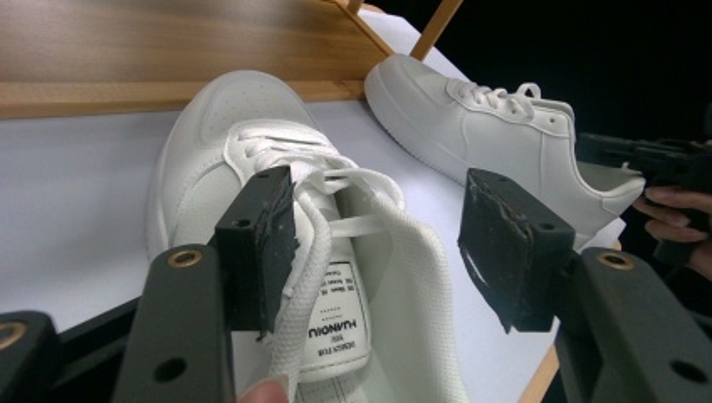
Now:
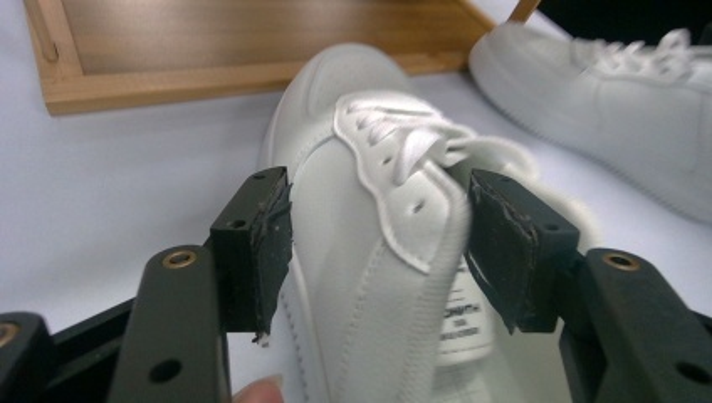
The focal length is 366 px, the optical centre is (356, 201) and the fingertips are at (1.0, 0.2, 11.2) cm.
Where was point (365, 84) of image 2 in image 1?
[259, 112]
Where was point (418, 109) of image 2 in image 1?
[307, 139]
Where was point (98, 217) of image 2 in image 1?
out of view
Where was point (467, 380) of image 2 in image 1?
[348, 391]
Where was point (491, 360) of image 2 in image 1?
[368, 371]
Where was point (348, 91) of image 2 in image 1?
[242, 118]
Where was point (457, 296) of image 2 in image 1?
[336, 313]
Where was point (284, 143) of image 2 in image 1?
[175, 167]
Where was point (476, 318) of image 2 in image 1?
[353, 333]
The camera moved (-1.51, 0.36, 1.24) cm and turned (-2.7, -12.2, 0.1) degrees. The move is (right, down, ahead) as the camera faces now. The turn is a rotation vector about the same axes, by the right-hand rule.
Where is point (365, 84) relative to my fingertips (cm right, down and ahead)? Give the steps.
In image 1: (259, 112)
Lens distortion: small
With the camera's turn undone = (259, 112) rotated by (2.7, 12.2, -0.1) degrees = (338, 97)
Shift in x = 338 − 365 = -27 px
Pixels from centre = 338 − 356 = -18 px
Depth = (focal length × move right − pixels from centre × move ahead) ÷ shift = (366 × (-1.51) − (-18) × 1.24) ÷ (-27) = (-552.66 − (-22.32)) ÷ (-27) = -530.34 ÷ (-27) = 19.6 cm
Right of the camera = (x − centre x) × depth ÷ focal length = (365 − 356) × 19.6 ÷ 366 = 0.5 cm
Down from the camera = (y − centre y) × depth ÷ focal length = (84 − 201) × 19.6 ÷ 366 = -6.3 cm
From the fingertips = (right, down, depth) − fingertips = (0.5, -6.3, 19.6) − (1.0, 0.2, 11.2) = (-0.5, -6.5, 8.4) cm
If I closed now, would that point be between the fingertips? no
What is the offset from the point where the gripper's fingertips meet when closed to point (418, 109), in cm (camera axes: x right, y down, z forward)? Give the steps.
In image 1: (307, 139)
Lens distortion: small
With the camera's turn undone = (307, 139) rotated by (2.7, 12.2, -0.1) degrees = (385, 121)
Shift in x = 385 − 418 = -33 px
Pixels from centre = 385 − 356 = 29 px
Depth = (focal length × move right − pixels from centre × move ahead) ÷ shift = (366 × (-1.51) − 29 × 1.24) ÷ (-33) = (-552.66 − 35.96) ÷ (-33) = -588.62 ÷ (-33) = 17.8 cm
Right of the camera = (x − centre x) × depth ÷ focal length = (418 − 356) × 17.8 ÷ 366 = 3.0 cm
Down from the camera = (y − centre y) × depth ÷ focal length = (109 − 201) × 17.8 ÷ 366 = -4.5 cm
From the fingertips = (right, down, depth) − fingertips = (3.0, -4.5, 17.8) − (1.0, 0.2, 11.2) = (2.0, -4.7, 6.6) cm
If I closed now, would that point be between the fingertips? no
